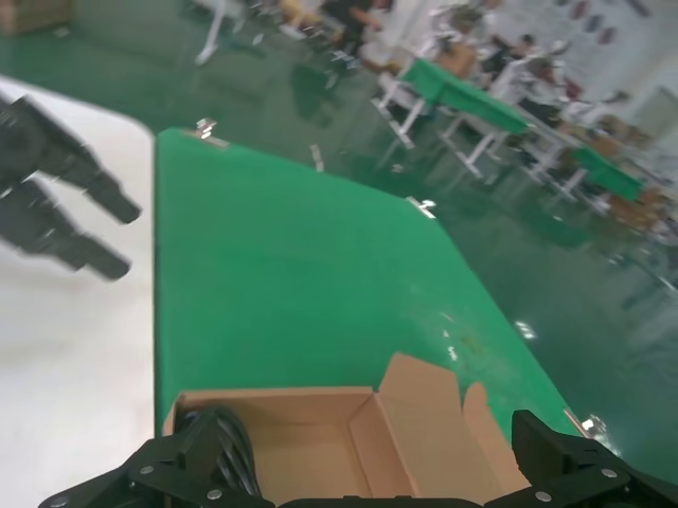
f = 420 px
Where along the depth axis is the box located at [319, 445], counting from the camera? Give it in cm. Roughly 38.1cm
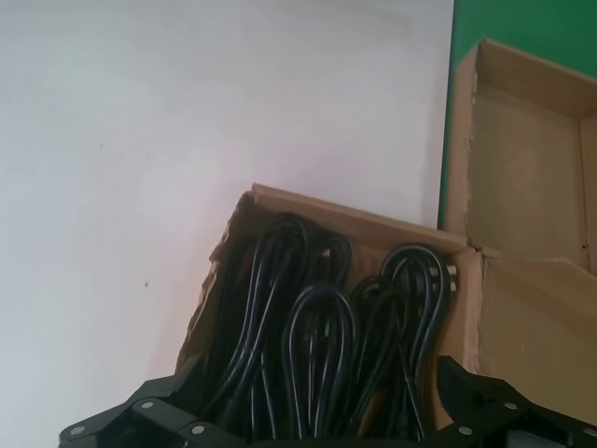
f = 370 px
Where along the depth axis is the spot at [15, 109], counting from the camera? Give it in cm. Roughly 29.2cm
